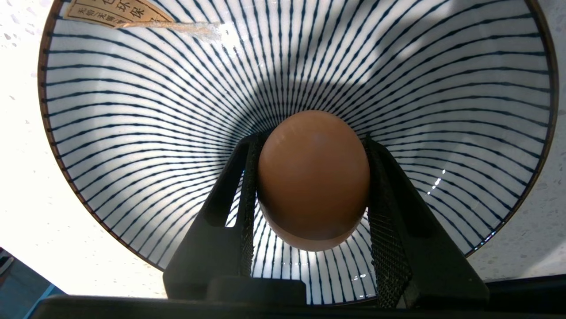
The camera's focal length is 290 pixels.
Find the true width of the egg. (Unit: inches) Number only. 1.6
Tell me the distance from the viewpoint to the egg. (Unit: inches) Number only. 3.9
